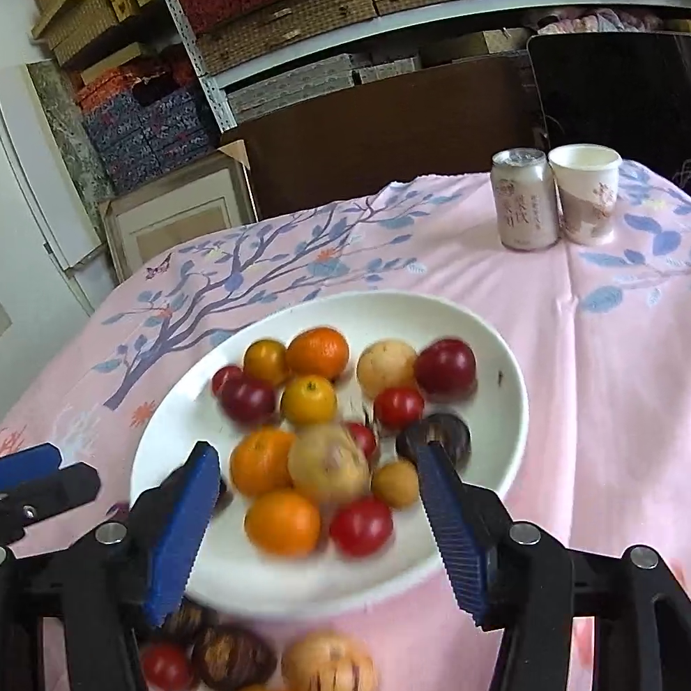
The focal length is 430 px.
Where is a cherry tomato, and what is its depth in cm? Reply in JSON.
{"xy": [362, 525], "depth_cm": 19.0}
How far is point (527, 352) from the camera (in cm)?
28.0
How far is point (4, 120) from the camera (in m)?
1.045
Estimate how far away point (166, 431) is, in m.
0.302
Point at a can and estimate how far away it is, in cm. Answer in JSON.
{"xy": [525, 198], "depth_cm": 35.0}
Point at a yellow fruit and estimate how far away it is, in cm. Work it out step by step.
Pixel: (308, 399)
Endpoints: (280, 402), (336, 397)
Apparent size = √((336 − 280)² + (402 − 397)²) = 56 px
Physical size ≈ 3.6 cm
Depth = focal length × physical size ÷ apparent size = 430 × 3.6 ÷ 56 = 27.6 cm
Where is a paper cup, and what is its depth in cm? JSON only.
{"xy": [587, 169], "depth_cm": 30.1}
